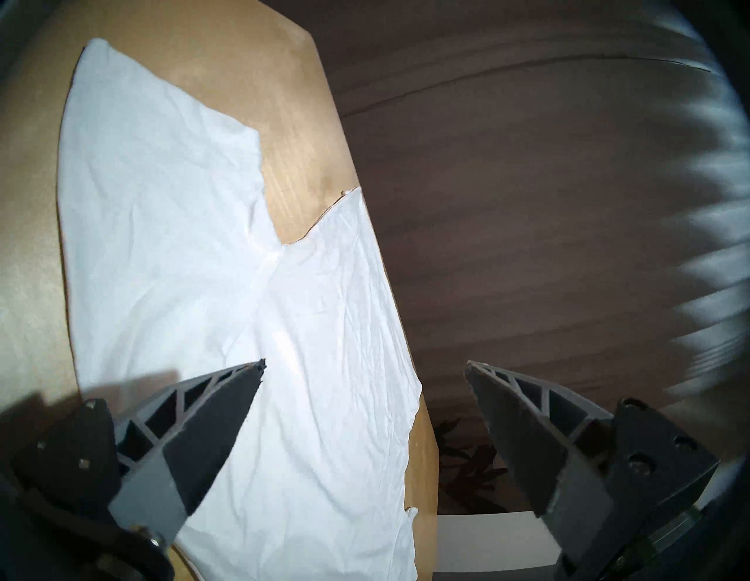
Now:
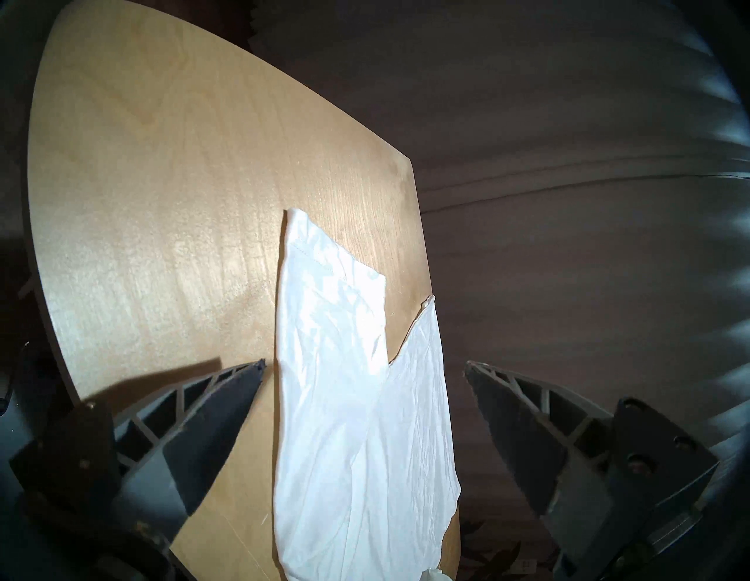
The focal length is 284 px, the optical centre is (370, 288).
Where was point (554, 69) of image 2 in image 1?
out of view
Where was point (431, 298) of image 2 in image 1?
[358, 189]
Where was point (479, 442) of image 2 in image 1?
[443, 345]
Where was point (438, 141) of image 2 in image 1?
[358, 30]
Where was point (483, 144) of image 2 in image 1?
[408, 29]
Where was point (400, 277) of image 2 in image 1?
[301, 154]
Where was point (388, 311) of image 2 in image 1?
[280, 184]
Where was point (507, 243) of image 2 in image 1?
[446, 136]
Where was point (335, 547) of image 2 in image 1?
hidden
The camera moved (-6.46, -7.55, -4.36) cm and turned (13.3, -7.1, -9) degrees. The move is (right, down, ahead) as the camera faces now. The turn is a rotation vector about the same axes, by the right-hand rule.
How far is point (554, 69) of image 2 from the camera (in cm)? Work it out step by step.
Same point in image 1: out of view, so can't triangulate
Estimated depth ≈ 82.2 cm
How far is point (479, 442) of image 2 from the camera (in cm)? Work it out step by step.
Same point in image 1: (443, 345)
Lens distortion: too large to triangulate
Estimated depth ≈ 123.3 cm
